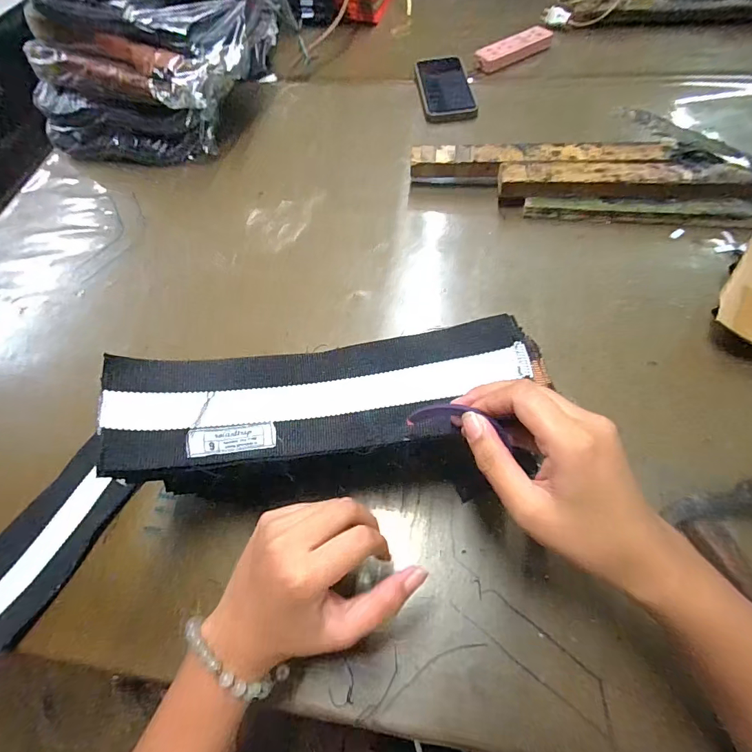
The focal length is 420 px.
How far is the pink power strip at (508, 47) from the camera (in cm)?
75.7
